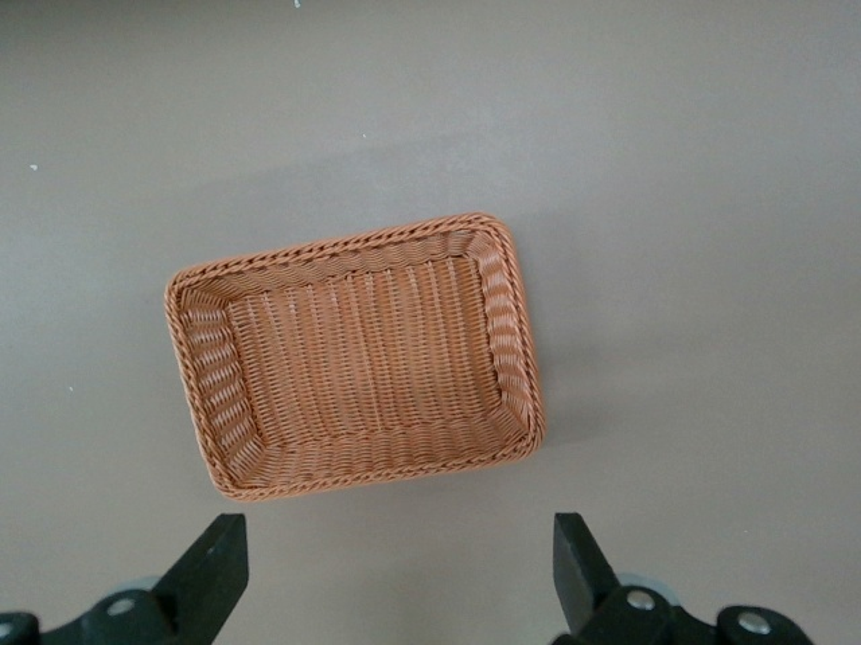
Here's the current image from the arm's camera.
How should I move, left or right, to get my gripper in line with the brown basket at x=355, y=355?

left

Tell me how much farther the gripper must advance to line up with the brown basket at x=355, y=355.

approximately 40.4 cm

